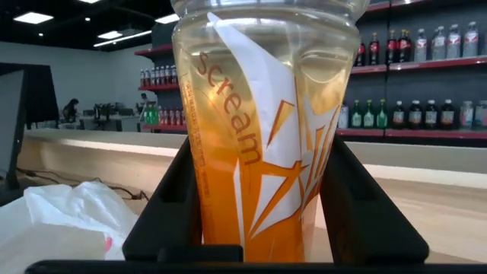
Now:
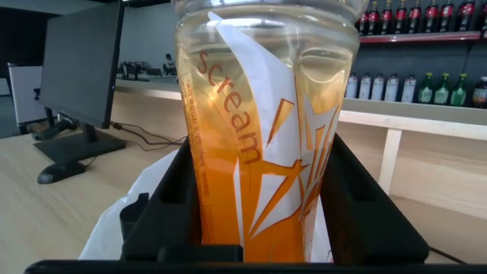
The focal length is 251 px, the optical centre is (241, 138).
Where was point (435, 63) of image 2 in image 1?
[362, 91]
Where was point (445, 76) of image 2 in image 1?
[369, 102]
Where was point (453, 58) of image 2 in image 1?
[375, 87]
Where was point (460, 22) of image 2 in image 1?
[370, 58]
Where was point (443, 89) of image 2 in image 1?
[368, 113]
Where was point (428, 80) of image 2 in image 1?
[356, 106]
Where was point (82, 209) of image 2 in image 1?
out of view
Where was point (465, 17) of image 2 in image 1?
[373, 54]
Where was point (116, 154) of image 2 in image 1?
hidden
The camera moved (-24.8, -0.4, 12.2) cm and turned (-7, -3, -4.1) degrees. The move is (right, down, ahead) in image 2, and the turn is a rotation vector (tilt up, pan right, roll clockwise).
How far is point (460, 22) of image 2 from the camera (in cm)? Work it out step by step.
Same point in image 1: (370, 58)
Lens distortion: small
Corrected for the turn = (370, 58) rotated by (7, 3, 4.1) degrees = (401, 31)
Shift in x = 401 - 460 = -59 px
Pixels from centre = 401 - 241 = 160 px
Depth = (focal length * move right - pixels from centre * move ahead) / shift = (251 * (-24.8) - 160 * 12.2) / (-59) = (-6224.8 - 1952) / (-59) = -8176.8 / (-59) = 138.6 cm
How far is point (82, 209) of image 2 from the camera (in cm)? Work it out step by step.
Same point in image 1: out of view, so can't triangulate
Depth: about 40.0 cm
